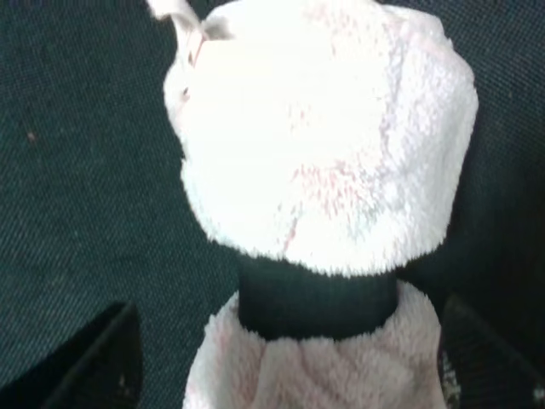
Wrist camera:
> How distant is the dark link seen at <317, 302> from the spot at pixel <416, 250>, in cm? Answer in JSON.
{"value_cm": 3.2}
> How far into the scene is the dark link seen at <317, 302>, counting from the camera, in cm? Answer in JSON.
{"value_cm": 15.2}
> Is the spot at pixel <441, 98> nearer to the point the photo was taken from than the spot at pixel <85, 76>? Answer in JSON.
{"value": true}
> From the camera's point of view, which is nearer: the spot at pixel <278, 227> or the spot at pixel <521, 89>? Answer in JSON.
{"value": "spot at pixel <278, 227>"}
